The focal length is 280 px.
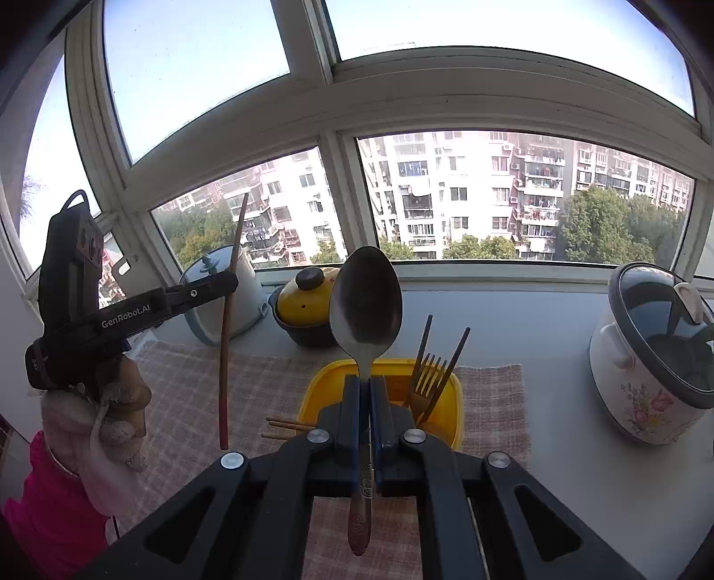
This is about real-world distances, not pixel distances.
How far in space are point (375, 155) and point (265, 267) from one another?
42.7 cm

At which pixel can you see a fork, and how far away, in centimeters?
(428, 370), 24.9 centimeters

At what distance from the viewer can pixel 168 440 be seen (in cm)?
38.2

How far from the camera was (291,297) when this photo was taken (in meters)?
0.465

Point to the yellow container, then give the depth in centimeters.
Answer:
[450,401], 23.0 centimeters

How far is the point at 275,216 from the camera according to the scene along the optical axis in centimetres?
59.6

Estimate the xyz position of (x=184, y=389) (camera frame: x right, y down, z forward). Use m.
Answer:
(-0.367, 0.165, 0.473)

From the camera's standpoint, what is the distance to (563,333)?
39.2 centimetres

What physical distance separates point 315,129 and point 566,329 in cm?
56.4

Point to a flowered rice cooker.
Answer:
(656, 352)

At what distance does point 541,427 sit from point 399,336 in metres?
0.283

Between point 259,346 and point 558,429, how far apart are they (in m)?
0.546

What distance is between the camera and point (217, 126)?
15.68 inches

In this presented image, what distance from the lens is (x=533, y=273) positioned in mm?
498

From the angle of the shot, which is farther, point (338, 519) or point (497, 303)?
point (497, 303)

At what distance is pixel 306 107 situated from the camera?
0.354 metres

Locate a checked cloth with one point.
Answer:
(187,392)

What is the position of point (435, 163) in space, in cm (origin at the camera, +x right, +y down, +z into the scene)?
(13.9, -26.9, 43.7)

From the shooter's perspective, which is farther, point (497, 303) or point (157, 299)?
point (497, 303)

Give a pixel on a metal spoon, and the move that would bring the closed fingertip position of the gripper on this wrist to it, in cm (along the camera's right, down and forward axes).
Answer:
(365, 304), offset (0.2, -4.0, 0.4)

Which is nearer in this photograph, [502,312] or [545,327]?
[545,327]

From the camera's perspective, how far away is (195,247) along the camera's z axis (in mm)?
728
